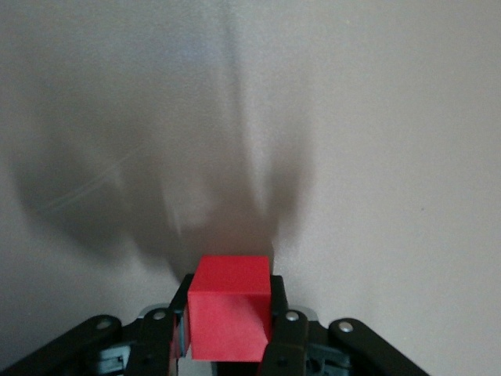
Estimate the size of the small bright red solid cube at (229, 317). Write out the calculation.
True span ≈ 4.9 cm
Endpoints: (229, 256), (229, 361)
Span in the image = 361 − 256 = 105 px
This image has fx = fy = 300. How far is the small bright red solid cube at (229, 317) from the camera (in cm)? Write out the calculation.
Distance = focal length × true span ÷ span in the image = 300 × 4.9 ÷ 105 = 14.0 cm
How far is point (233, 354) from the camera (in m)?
0.135
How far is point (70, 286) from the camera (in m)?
0.162
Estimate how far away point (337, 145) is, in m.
0.160
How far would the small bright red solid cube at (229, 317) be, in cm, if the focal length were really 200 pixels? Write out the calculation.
Distance = focal length × true span ÷ span in the image = 200 × 4.9 ÷ 105 = 9.3 cm
